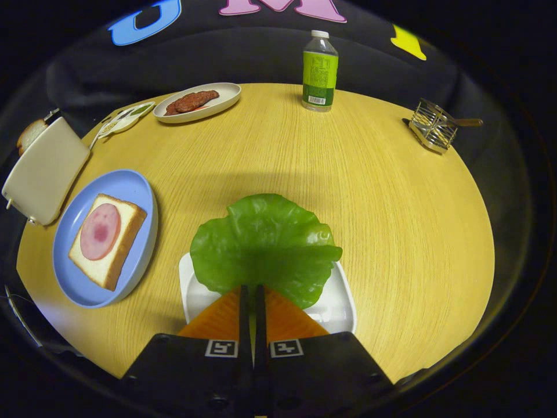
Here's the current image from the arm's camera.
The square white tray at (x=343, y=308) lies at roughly 143 mm from the camera.
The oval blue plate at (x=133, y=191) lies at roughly 196 mm from the camera.
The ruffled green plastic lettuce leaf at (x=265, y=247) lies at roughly 159 mm from the camera.
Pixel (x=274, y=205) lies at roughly 173 mm from the camera.
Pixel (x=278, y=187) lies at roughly 218 mm from the camera.
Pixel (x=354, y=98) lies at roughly 393 mm from the camera.
